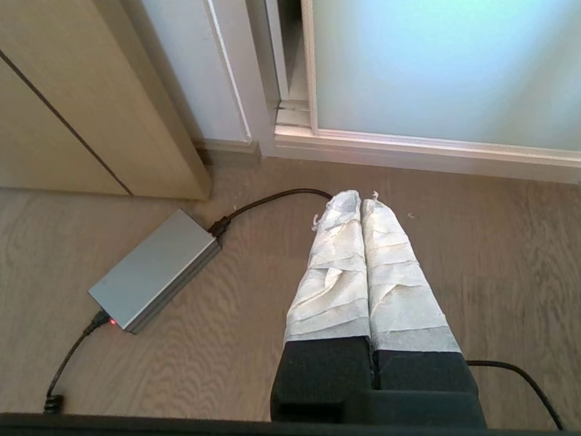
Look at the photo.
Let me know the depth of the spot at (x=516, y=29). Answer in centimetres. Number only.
52.2
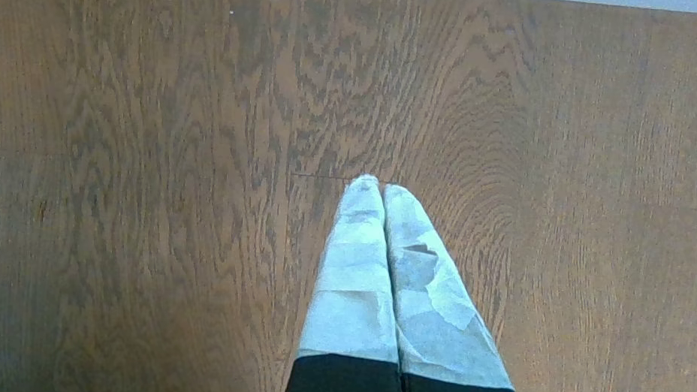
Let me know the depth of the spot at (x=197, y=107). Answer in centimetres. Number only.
56.2
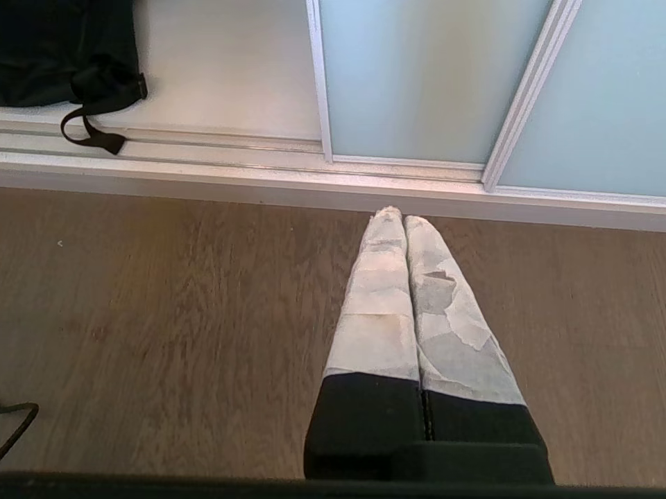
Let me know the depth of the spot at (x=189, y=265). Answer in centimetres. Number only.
81.2
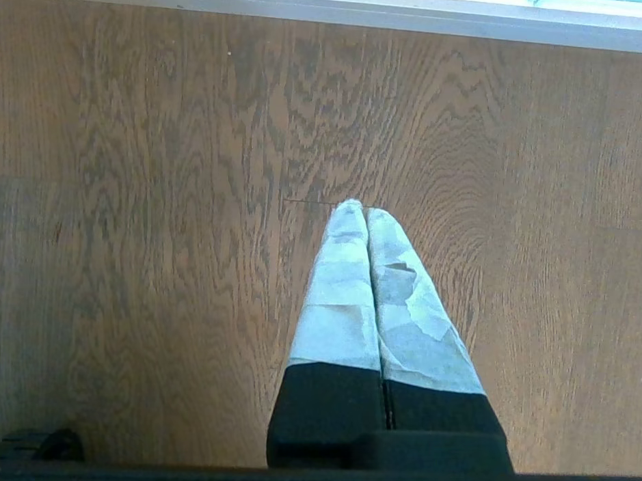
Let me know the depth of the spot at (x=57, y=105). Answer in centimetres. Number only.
55.7
